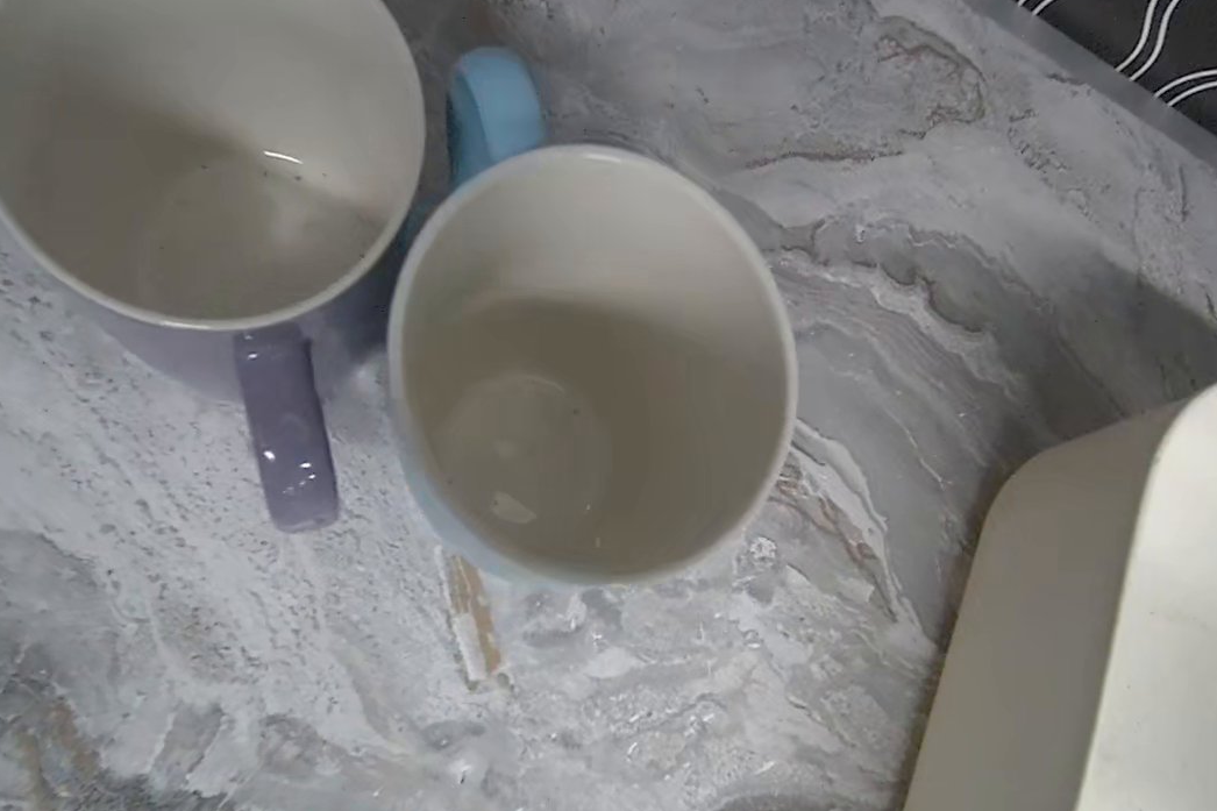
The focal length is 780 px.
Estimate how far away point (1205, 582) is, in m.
0.316
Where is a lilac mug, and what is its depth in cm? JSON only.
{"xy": [190, 116], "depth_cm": 22.3}
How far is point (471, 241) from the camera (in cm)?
16.7
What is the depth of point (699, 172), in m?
0.284
